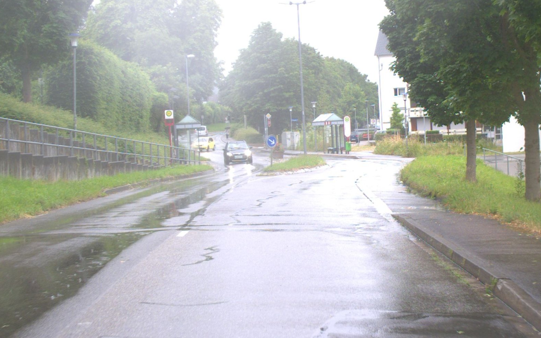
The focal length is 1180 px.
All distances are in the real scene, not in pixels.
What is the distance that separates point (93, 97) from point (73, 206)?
1112 inches

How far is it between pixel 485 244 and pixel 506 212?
4901 millimetres

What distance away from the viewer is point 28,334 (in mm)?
8840

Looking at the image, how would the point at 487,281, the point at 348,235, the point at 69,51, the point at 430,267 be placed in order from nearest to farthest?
1. the point at 487,281
2. the point at 430,267
3. the point at 348,235
4. the point at 69,51

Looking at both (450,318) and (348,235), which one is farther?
(348,235)

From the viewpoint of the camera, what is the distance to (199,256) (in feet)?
46.5

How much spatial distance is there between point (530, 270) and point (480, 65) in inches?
656

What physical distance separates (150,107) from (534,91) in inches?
1804

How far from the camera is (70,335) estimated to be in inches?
349

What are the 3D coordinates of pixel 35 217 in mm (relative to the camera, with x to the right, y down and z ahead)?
(-4510, 930, 22731)

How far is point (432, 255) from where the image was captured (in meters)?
15.0

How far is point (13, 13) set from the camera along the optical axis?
124ft

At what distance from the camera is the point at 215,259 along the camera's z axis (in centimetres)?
1406

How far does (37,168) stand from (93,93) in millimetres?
23622

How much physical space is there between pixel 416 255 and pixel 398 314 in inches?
205

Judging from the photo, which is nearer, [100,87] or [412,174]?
[412,174]

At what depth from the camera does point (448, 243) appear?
1537cm

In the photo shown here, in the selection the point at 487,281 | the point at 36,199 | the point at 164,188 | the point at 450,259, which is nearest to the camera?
the point at 487,281

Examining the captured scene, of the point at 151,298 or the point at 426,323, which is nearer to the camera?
the point at 426,323

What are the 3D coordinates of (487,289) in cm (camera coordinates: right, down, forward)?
(209, 116, 1139)

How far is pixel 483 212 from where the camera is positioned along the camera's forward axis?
2089 centimetres

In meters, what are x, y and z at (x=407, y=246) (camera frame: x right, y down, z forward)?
(1.83, 1.03, 15.74)

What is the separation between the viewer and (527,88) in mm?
26410
